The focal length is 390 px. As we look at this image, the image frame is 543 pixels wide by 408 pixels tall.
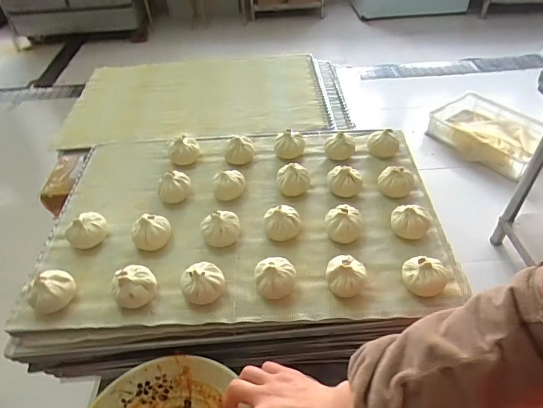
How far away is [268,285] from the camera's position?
50.2 cm

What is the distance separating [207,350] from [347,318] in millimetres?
192

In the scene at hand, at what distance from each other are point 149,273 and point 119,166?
278 mm

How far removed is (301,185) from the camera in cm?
63.6

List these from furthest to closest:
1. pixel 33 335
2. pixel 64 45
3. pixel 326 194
pixel 64 45 > pixel 326 194 > pixel 33 335

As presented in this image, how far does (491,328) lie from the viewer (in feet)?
1.090

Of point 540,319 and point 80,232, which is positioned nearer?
point 540,319

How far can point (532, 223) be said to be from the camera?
1462 mm

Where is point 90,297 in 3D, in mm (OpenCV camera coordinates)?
(-241, 124, 538)

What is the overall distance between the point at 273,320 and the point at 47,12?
7.753ft

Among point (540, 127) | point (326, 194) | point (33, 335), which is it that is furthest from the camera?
point (540, 127)

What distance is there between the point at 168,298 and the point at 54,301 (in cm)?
13.7

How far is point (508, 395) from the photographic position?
1.068 feet

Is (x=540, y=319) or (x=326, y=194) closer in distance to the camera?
(x=540, y=319)

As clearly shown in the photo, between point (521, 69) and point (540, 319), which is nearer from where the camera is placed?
point (540, 319)

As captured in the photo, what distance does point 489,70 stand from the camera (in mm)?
2500

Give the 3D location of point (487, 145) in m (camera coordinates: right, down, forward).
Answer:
(1.113, -0.302, 1.987)

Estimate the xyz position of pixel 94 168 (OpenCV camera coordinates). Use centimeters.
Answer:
(-31.1, -6.3, 71.0)

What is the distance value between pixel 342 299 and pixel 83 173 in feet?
1.617

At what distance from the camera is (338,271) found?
19.69 inches

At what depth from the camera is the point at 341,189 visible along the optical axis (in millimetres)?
636

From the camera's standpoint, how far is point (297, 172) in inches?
24.72

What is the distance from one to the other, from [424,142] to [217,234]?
1853 mm
